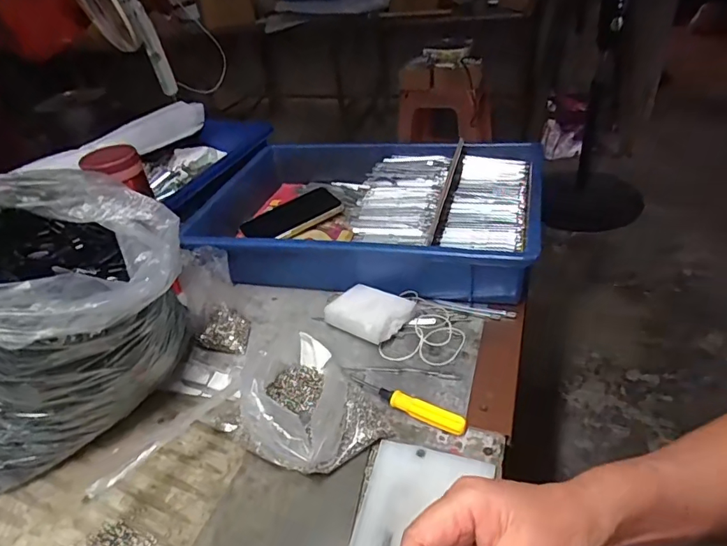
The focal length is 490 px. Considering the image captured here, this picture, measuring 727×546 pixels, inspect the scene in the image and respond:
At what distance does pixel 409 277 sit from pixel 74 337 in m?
0.328

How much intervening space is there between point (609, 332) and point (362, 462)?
107.3 centimetres

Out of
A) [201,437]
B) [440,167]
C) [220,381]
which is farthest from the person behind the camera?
[440,167]

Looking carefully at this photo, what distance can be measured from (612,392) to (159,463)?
1.058m

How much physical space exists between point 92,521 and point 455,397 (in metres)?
0.317

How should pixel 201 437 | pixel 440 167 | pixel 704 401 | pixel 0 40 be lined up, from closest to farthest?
pixel 201 437 < pixel 440 167 < pixel 704 401 < pixel 0 40

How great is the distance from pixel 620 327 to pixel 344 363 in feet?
3.430

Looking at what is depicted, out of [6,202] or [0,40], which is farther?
[0,40]

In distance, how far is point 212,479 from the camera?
41.2 centimetres

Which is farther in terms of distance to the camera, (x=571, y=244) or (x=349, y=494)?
(x=571, y=244)

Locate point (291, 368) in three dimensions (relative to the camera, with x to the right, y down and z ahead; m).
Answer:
(-0.071, 0.095, 0.484)

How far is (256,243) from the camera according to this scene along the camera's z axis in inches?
22.16

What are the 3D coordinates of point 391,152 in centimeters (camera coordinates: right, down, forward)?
(4.1, -18.0, 73.1)

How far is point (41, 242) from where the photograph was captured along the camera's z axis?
42.5 cm

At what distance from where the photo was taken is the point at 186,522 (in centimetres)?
38.5

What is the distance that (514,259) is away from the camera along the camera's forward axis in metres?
0.476

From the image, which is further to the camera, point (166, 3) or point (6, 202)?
point (166, 3)

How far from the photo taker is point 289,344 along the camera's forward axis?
51.9 centimetres

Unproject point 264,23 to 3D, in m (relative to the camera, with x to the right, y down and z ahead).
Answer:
(-0.405, -1.017, 2.007)

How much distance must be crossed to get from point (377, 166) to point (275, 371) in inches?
14.68

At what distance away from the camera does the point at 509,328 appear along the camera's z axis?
51.6 centimetres

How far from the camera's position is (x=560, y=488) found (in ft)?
0.879

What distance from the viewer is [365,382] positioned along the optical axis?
0.475 metres
